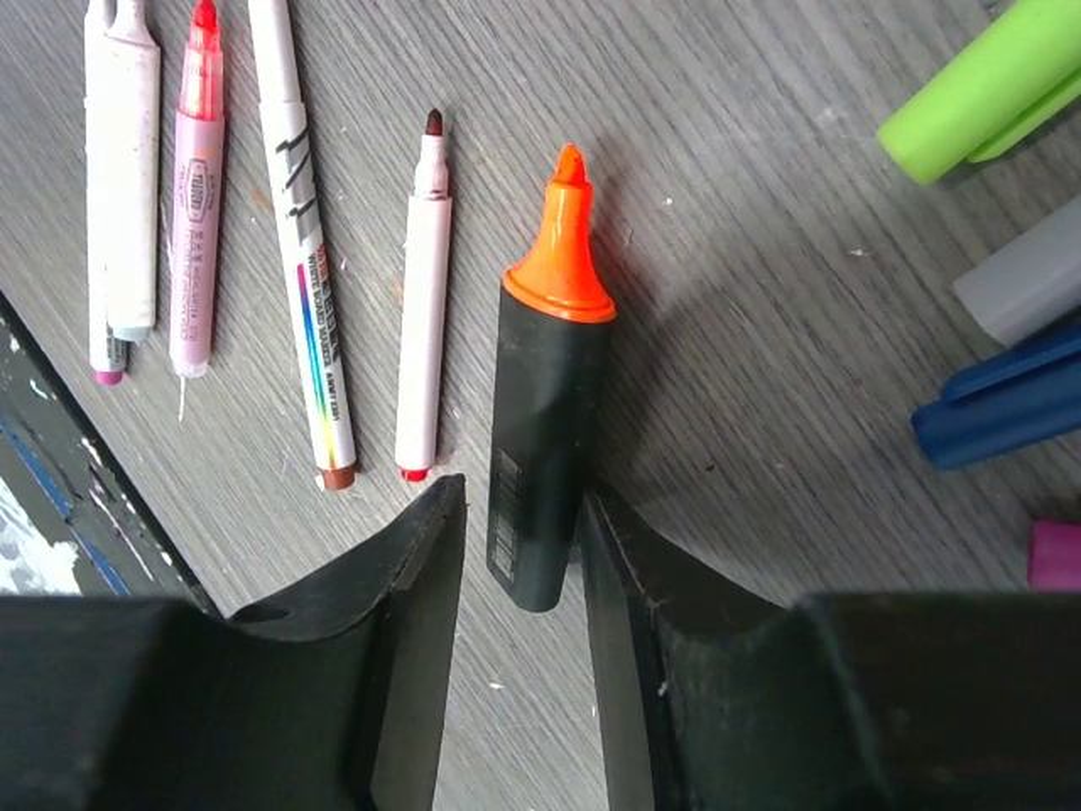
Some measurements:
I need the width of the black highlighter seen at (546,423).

I'd put it at 2.2 cm.

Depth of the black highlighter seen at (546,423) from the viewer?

About 12.8 cm from the camera.

